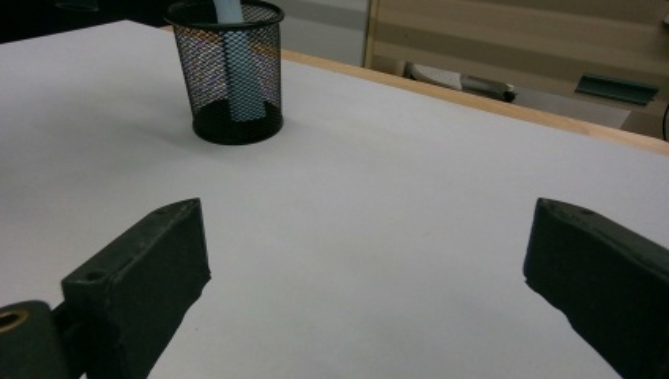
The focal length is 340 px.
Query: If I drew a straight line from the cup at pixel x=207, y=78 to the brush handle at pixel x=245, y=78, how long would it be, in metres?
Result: 0.028 m
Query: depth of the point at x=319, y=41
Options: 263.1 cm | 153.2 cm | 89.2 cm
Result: 153.2 cm
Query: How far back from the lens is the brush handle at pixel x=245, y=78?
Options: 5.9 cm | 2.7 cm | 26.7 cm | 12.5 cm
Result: 26.7 cm
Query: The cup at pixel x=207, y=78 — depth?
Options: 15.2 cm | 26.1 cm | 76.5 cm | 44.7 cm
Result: 26.1 cm
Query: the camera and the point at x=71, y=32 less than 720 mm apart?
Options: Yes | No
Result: Yes
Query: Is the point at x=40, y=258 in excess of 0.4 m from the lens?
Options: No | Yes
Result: No
